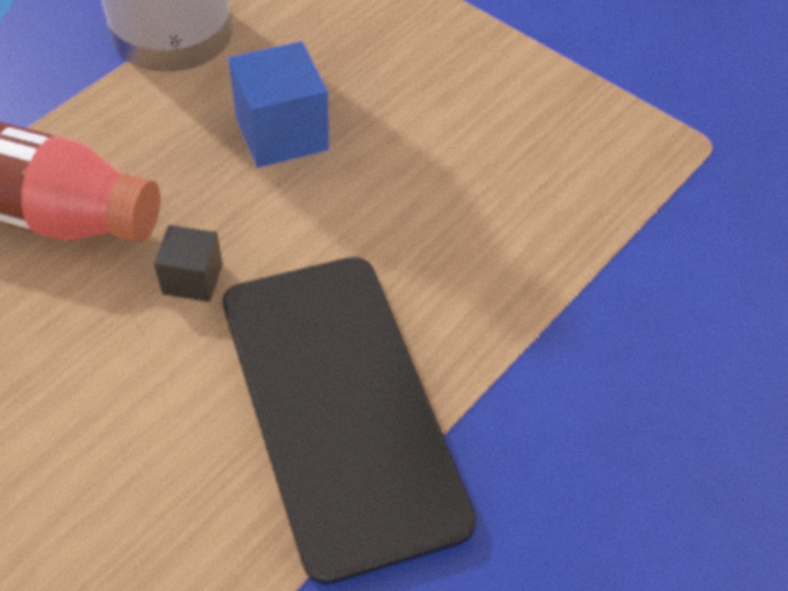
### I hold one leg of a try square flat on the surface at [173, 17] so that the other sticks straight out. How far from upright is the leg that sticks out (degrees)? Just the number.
90

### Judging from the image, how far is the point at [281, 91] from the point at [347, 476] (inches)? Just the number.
8.0

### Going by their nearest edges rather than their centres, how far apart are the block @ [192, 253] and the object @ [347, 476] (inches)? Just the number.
0.3

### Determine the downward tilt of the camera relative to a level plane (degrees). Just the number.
53

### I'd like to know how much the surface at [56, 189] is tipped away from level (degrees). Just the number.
44

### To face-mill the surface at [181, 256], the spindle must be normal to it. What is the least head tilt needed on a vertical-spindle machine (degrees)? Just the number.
0

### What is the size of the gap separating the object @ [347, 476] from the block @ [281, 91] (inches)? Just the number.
3.0

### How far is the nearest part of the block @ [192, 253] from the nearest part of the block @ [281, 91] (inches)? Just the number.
2.6

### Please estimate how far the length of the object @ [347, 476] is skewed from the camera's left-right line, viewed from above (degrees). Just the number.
71

